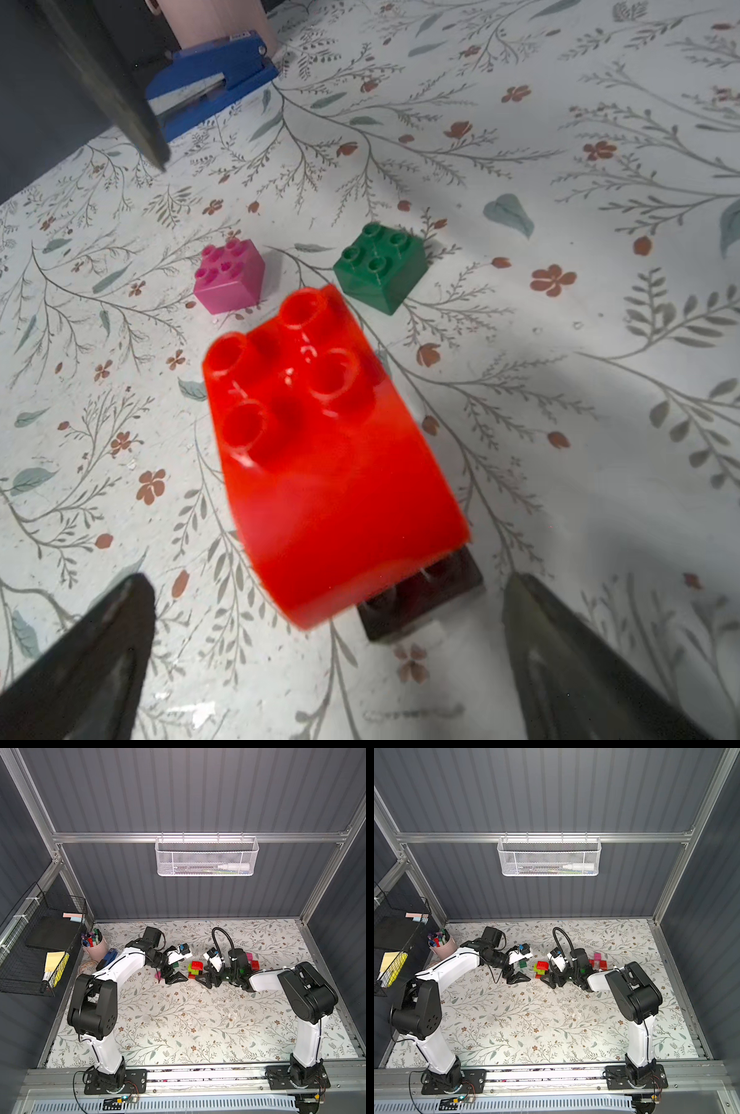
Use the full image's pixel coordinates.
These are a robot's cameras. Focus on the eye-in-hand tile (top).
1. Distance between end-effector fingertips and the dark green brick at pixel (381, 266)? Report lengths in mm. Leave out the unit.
131
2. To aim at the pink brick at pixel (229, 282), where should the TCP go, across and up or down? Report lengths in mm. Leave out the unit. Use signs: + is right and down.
[-58, -24]
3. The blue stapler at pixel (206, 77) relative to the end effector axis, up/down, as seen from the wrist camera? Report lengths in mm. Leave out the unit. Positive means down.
-138
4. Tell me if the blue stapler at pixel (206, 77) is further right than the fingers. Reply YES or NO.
NO
